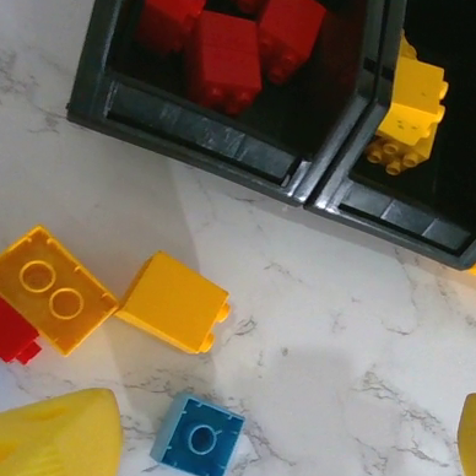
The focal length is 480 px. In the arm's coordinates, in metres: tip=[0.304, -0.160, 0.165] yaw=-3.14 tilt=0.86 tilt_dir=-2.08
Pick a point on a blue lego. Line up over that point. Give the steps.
Blue lego: pixel (198, 436)
Going straight down, the gripper lands at: (132, 384)
Error right in the image ≈ 0.027 m
Error up in the image ≈ -0.022 m
Image right, in the arm's axes = (cos(yaw), sin(yaw)) = (cos(-3.14), sin(-3.14)) = (-1.000, -0.002)
Image up, in the arm's axes = (-sin(yaw), cos(yaw)) = (0.002, -1.000)
Move = error right × image right + error up × image up = 0.027 × (-1.000, -0.002) + (-0.022) × (0.002, -1.000) = (-0.027, 0.022) m
Goal = tip + move = (0.304, -0.160) + (-0.027, 0.022) = (0.277, -0.138) m
Length of the move = √((-0.027)² + 0.022²) = 0.035 m
Lined up to begin with (within 0.02 m)? 0.035 ≥ 0.02, so no
